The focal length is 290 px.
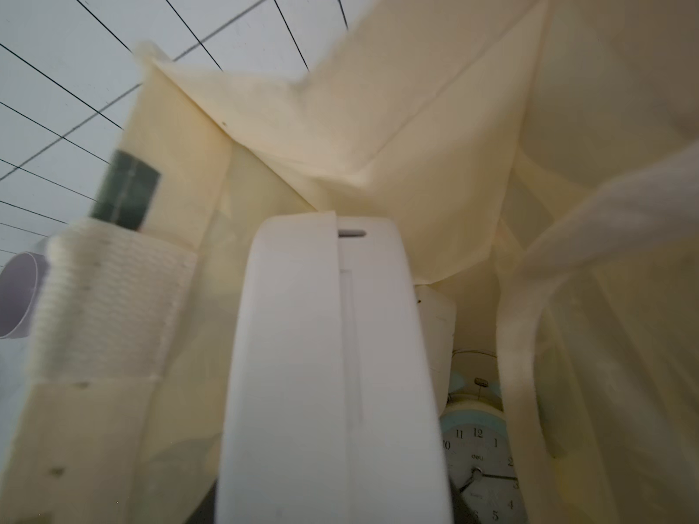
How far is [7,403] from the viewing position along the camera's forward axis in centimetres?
42.0

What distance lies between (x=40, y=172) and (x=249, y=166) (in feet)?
1.38

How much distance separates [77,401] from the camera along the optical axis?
7.1 centimetres

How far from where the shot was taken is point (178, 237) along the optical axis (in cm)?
8.8

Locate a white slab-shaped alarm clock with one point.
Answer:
[324, 362]

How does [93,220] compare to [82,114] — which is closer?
[93,220]

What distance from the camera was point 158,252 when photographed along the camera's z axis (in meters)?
0.08

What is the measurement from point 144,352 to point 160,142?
5.7 cm

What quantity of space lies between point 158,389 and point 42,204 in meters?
0.47

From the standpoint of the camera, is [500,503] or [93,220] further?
[500,503]

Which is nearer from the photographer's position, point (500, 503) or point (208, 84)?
point (208, 84)

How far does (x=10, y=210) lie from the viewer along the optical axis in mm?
372

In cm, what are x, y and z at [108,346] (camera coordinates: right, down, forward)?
(-6.5, 2.1, 7.6)

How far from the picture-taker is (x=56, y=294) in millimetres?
66

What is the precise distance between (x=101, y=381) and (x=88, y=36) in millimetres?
308

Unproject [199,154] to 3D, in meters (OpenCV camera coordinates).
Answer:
(-0.046, -0.030, 0.087)

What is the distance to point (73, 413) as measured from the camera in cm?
7.0

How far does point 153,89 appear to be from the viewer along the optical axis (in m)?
0.07
